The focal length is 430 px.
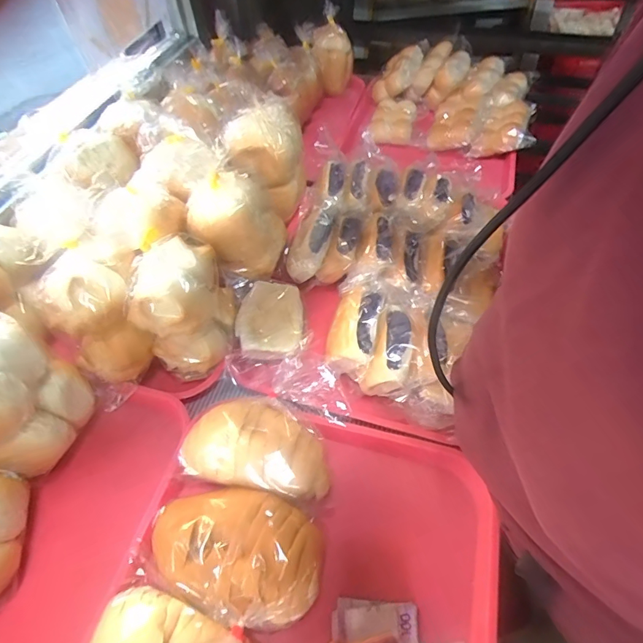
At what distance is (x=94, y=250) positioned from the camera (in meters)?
0.462

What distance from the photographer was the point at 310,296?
0.561m

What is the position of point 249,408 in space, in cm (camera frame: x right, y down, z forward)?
(-6.8, 8.2, 40.8)

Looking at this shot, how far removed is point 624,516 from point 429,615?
0.237 metres

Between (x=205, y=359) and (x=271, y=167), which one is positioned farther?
(x=271, y=167)

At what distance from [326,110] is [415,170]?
14.39 inches

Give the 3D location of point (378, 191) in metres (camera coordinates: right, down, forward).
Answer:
(0.077, -0.176, 0.584)

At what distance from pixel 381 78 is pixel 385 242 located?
49.2 centimetres

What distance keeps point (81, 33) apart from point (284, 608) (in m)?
0.778

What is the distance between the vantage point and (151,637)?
0.305 metres

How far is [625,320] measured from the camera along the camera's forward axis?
0.566ft

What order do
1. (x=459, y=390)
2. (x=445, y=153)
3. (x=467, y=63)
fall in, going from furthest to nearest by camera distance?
(x=467, y=63) → (x=445, y=153) → (x=459, y=390)

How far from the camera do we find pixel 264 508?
360mm

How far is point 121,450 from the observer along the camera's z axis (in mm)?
466

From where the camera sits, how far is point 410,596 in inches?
14.14

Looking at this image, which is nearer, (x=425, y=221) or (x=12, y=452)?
(x=12, y=452)

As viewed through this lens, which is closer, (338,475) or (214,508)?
(214,508)

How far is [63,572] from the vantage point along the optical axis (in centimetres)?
40.5

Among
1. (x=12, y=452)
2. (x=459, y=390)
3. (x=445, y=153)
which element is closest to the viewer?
(x=459, y=390)

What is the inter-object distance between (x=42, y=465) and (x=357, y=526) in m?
0.302

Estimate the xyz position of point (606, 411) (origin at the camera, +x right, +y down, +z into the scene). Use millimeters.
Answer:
(116, 37, 176)

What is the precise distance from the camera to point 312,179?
26.73 inches

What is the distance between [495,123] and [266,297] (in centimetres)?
52.0
